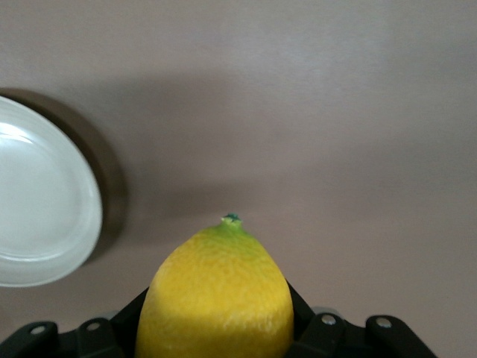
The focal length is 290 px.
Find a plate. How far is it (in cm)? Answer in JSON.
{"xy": [50, 197], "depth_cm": 28.0}
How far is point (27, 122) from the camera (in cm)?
25.2
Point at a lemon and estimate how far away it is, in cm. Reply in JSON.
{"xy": [218, 301], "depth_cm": 9.7}
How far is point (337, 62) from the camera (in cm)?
25.6
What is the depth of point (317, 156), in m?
0.28
